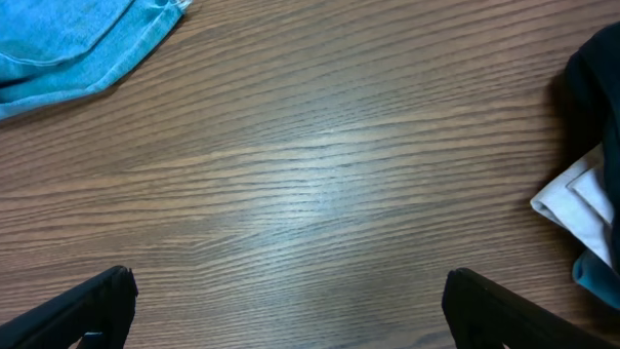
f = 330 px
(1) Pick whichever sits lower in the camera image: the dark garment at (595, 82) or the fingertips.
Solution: The fingertips.
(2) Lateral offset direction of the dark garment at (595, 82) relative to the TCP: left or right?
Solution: Right.
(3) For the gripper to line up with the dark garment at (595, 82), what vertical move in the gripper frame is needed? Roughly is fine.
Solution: 3 cm up.
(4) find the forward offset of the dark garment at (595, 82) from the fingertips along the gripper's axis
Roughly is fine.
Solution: Approx. 13 cm.
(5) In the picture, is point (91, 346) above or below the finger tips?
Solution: Below.
